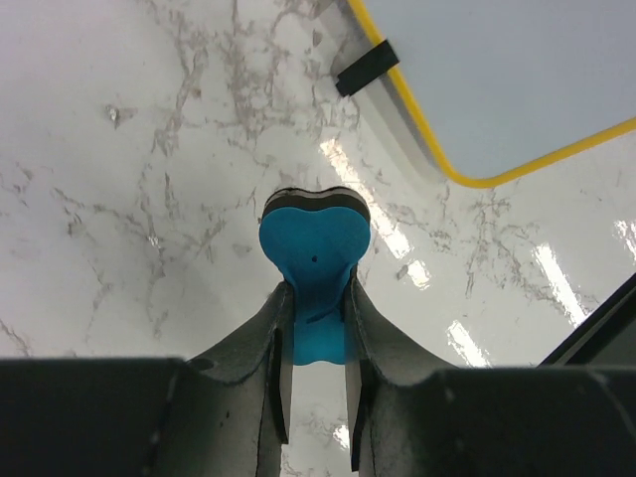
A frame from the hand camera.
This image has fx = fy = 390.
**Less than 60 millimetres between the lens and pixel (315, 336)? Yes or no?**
No.

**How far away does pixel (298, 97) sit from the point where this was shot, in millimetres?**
That's 220 millimetres.

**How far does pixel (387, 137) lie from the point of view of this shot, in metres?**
0.238 metres or so.

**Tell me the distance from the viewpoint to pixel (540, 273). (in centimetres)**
Pixel (540, 273) sits about 28.6 centimetres away.

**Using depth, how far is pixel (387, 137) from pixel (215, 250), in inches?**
Close to 4.8 inches.

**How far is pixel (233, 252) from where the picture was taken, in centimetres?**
Maybe 22.3 centimetres.

